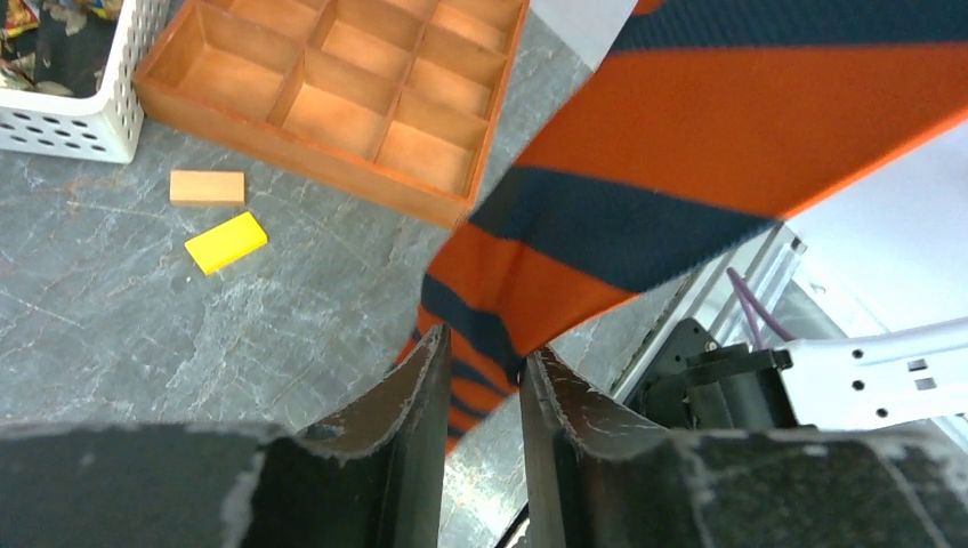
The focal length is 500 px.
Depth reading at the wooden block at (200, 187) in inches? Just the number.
14.4

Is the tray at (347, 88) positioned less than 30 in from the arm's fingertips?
yes

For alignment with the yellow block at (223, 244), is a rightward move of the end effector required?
no

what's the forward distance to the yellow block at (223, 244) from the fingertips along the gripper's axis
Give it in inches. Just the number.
6.6

